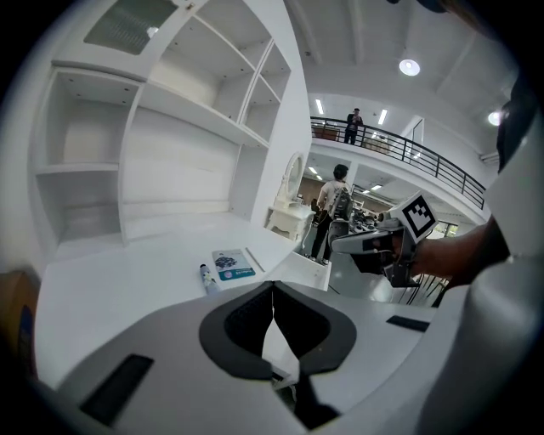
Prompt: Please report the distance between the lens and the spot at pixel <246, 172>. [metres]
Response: approx. 0.857 metres

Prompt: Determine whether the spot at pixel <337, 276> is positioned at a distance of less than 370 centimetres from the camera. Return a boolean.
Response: true

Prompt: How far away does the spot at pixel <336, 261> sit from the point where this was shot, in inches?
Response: approx. 97.8 inches

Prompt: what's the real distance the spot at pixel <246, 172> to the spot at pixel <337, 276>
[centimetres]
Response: approx. 214.3 centimetres

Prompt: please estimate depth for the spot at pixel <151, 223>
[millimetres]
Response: approx. 450 millimetres

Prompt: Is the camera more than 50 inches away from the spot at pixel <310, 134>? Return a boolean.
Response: true

